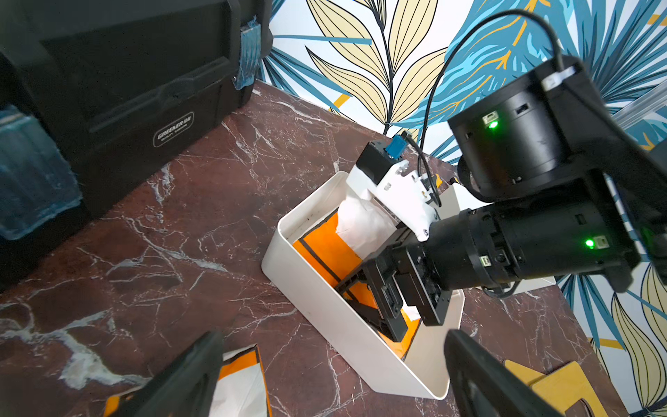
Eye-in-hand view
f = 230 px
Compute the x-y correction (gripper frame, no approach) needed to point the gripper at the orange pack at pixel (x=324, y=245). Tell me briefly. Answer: Move 0.9 cm left and 7.1 cm down.
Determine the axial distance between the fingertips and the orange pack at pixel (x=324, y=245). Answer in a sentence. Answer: Measured along the approach axis, the fingertips are short of the orange pack at pixel (x=324, y=245) by 16.0 cm.
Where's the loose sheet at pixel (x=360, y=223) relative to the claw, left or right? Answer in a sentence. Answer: The loose sheet at pixel (x=360, y=223) is positioned to the gripper's right.
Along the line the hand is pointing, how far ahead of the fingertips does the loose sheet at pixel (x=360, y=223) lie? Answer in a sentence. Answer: The forward distance from the fingertips along the gripper's pointing direction to the loose sheet at pixel (x=360, y=223) is 17.4 cm.
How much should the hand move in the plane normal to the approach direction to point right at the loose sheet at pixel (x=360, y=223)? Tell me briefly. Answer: You'd move 3.2 cm right and 5.2 cm down.
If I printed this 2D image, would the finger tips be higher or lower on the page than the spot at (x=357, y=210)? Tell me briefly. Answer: The finger tips are lower in the 2D image.
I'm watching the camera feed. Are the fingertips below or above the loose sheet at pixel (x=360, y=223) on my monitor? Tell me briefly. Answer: In the photo, the fingertips are below the loose sheet at pixel (x=360, y=223).
